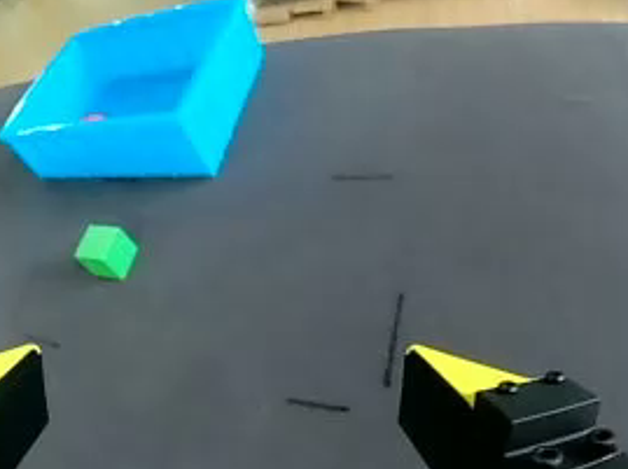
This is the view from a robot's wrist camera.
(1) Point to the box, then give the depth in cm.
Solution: (145, 129), 35.0 cm
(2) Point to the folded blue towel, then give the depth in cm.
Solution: This image doesn't seem to have a folded blue towel in it.
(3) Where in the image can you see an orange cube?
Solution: This photo doesn't show any orange cube.
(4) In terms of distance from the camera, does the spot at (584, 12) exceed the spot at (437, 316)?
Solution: yes
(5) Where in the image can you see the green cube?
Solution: (103, 253)
